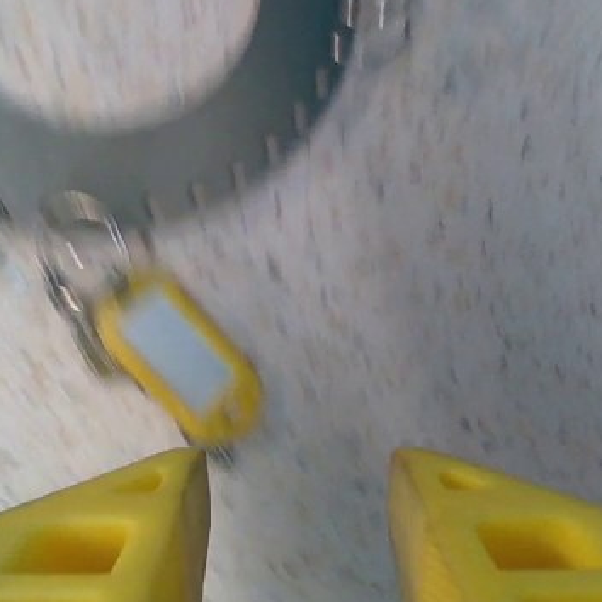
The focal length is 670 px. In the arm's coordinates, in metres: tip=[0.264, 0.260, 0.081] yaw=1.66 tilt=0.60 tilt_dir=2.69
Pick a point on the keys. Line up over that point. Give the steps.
Keys: at (177, 356)
Where the gripper would land: (195, 389)
Gap right in the image ≈ -0.004 m
Gap up in the image ≈ 0.008 m
Image right, in the arm's axes = (cos(yaw), sin(yaw)) = (cos(1.66), sin(1.66)) = (-0.089, 0.996)
Image up, in the arm's axes = (-sin(yaw), cos(yaw)) = (-0.996, -0.089)
Move = gap right × image right + gap up × image up = -0.004 × (-0.089, 0.996) + 0.008 × (-0.996, -0.089) = (-0.008, -0.005) m
Goal = tip + move = (0.264, 0.260) + (-0.008, -0.005) = (0.256, 0.255) m
Distance to move = √((-0.008)² + (-0.005)²) = 0.009 m
Lined up already (within 0.02 m)? 0.009 < 0.02, so yes
